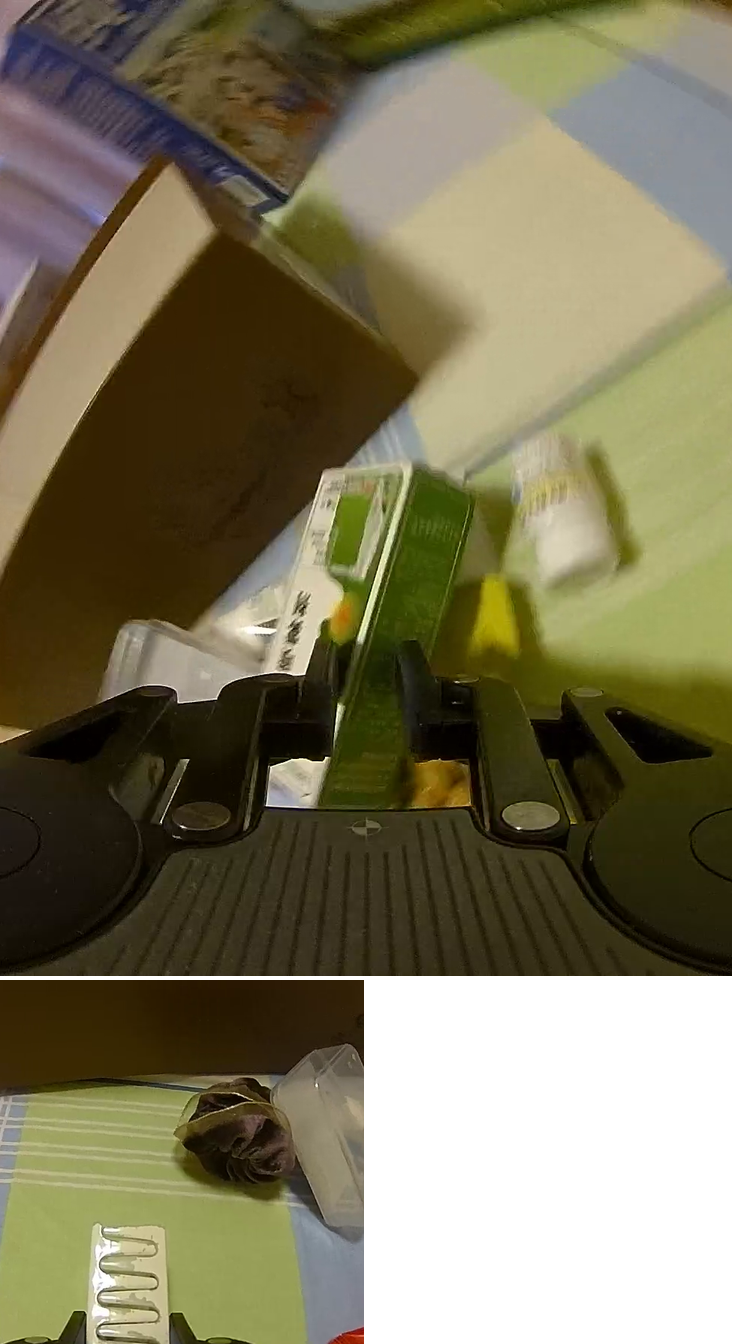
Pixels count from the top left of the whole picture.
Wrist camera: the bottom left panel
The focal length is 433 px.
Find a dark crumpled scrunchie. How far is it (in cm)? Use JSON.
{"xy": [234, 1134], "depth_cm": 18.6}
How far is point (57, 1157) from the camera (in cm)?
21.9
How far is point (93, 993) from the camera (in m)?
0.18
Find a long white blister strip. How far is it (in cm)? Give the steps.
Position in the image: (131, 1313)
Opposite edges: (86, 1331), (169, 1331)
Span in the image = 169 - 86 = 83 px
Actual span: about 2.6 cm
Distance = focal length * actual span / span in the image = 433 * 2.6 / 83 = 13.6 cm
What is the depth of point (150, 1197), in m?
0.21
